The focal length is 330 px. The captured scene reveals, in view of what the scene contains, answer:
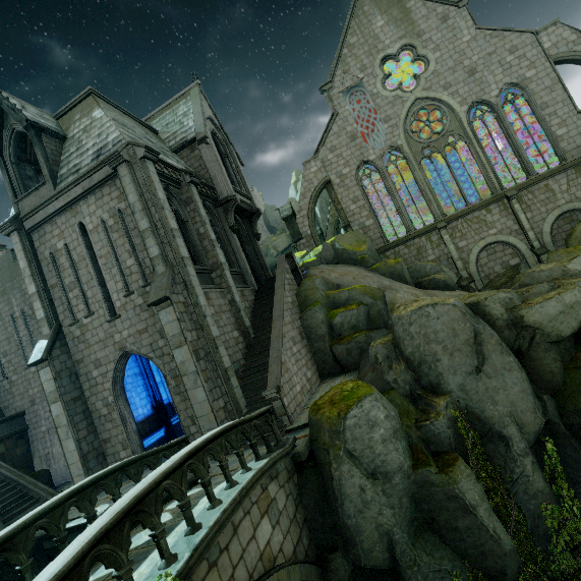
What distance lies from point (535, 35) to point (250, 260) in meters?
25.3

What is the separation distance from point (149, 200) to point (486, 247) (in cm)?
2243

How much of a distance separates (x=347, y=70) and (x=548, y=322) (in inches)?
977

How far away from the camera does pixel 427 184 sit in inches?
970

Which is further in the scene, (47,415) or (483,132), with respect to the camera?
(483,132)

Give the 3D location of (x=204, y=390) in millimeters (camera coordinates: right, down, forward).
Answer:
(-3087, 3548, 11716)

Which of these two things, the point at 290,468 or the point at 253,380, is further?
the point at 253,380

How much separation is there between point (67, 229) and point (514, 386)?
730 inches

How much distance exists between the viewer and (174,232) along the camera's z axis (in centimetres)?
1315

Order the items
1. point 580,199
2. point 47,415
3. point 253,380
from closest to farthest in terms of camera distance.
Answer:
point 253,380, point 47,415, point 580,199

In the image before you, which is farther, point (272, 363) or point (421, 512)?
point (272, 363)

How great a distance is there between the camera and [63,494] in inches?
268

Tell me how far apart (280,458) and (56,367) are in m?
11.3

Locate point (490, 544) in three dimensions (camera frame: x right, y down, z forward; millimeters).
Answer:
(4959, 6284, 8131)

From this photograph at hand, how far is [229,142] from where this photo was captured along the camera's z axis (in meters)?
23.8

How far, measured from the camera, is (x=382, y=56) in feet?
82.8

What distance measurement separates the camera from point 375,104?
2553 cm

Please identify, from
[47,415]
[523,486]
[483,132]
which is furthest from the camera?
[483,132]

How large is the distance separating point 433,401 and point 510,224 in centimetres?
1871

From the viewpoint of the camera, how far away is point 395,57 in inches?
987

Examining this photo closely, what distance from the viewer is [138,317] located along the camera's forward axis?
541 inches

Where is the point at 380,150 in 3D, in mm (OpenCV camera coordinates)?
(7090, -11141, 25528)

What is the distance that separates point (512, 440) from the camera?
32.0 ft
